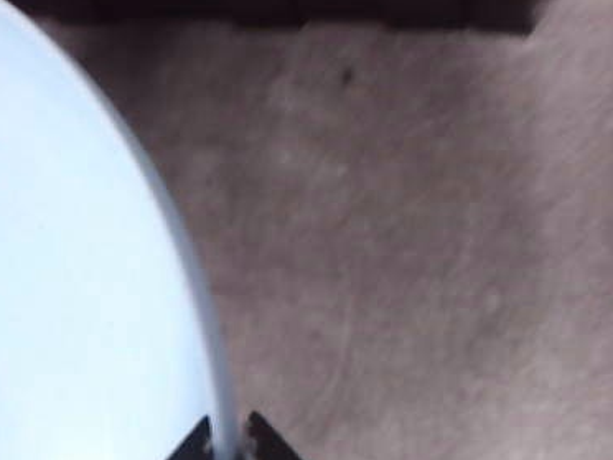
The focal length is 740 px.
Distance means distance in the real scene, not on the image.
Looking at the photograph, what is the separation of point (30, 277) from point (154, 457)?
46 millimetres

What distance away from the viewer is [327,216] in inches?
9.71

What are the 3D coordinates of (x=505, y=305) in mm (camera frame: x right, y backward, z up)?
(59, -227, -23)

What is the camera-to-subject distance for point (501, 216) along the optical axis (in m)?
0.231

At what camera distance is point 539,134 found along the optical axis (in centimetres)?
23.1

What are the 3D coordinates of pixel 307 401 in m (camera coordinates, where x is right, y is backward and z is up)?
(0.000, -0.240, -0.056)

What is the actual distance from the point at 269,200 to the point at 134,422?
128 mm

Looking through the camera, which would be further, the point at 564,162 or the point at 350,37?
the point at 350,37

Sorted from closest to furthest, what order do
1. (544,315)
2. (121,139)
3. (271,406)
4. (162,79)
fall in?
1. (121,139)
2. (544,315)
3. (271,406)
4. (162,79)

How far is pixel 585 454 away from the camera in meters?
0.215

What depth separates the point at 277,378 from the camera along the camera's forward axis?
0.801 feet

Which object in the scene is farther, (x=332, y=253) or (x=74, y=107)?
(x=332, y=253)

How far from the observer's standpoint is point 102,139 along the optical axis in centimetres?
13.5

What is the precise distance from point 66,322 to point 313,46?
0.146 m

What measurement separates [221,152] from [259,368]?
7.6 centimetres

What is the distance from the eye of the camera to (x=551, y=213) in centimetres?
22.7

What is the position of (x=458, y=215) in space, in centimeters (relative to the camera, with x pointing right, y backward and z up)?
(4.6, -23.4, 0.4)

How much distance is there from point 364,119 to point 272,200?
0.130ft

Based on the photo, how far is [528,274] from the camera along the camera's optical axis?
0.741 ft

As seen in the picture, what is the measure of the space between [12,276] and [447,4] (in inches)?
5.87

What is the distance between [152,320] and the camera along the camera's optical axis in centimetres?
13.4

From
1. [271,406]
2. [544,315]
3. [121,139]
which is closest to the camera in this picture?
[121,139]
